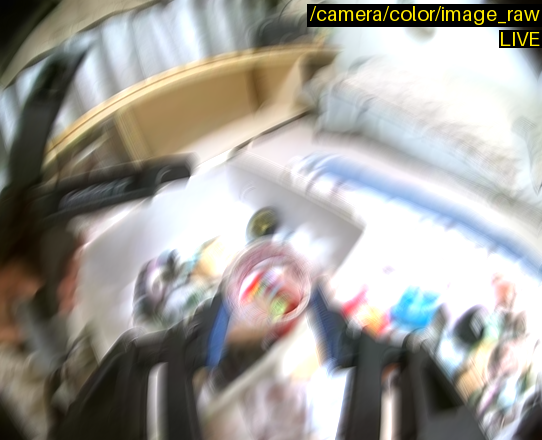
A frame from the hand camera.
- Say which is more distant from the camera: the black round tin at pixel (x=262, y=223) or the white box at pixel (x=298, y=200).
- The black round tin.
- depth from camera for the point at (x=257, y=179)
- 32.1 centimetres.
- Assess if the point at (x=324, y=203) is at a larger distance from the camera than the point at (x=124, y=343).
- Yes.
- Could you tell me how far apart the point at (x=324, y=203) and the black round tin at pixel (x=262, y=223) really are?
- 11.7 centimetres.
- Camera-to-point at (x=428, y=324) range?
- 19.4 centimetres.
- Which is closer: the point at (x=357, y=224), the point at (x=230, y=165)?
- The point at (x=357, y=224).
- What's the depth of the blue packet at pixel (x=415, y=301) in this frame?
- 21.8 centimetres.
